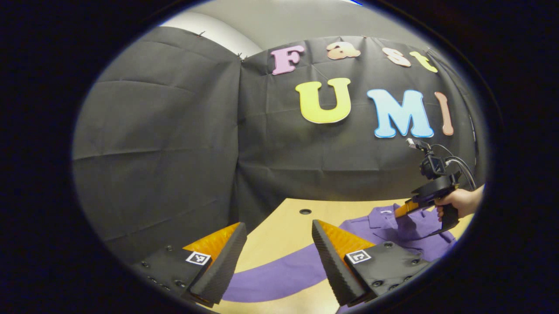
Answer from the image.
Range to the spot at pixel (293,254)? 28.6 cm.
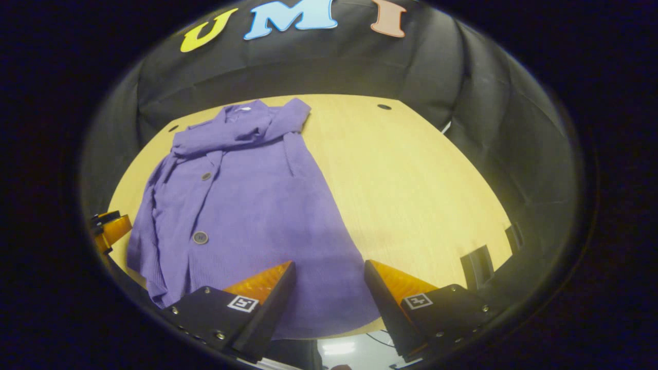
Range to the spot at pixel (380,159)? 30.5 cm.
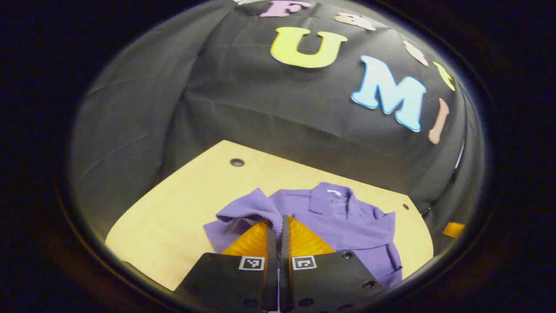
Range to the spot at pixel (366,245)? 25.2 cm.
